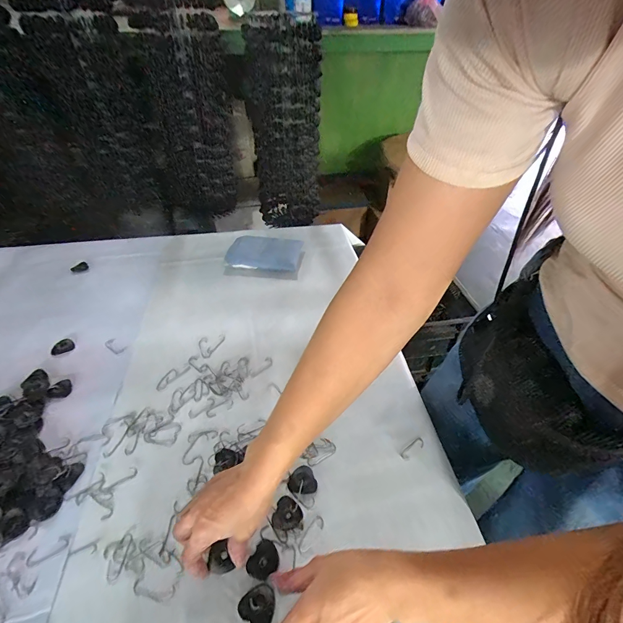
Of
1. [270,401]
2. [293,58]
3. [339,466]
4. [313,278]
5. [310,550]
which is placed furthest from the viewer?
[293,58]

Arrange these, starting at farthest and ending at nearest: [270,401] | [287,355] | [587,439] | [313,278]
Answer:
[313,278] > [287,355] > [270,401] > [587,439]

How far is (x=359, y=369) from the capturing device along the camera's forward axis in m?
0.312

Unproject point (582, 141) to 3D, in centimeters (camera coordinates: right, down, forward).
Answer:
(15.1, -9.5, 19.3)

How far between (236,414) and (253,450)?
0.171m

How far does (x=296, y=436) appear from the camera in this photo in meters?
0.321

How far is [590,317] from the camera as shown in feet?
0.995

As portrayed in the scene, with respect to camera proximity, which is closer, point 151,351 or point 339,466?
point 339,466

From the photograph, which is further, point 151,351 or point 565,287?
point 151,351

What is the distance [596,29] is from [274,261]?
64.7cm

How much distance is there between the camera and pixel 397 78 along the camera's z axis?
5.045ft

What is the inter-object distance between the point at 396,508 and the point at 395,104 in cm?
173.6

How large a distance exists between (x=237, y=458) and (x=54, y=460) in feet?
0.795

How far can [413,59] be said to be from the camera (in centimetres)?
153.8

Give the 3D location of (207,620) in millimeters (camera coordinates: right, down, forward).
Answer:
(-103, 306, 342)

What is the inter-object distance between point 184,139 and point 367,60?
2.697ft

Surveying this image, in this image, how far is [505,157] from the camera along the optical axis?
0.691ft

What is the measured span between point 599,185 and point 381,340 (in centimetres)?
17.8

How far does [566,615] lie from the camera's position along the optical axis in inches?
8.06

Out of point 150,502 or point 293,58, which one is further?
point 293,58

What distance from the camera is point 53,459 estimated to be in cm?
45.9

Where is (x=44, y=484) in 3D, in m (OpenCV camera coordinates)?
(-0.332, 0.215, 0.430)

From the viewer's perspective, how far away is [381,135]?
1697 millimetres
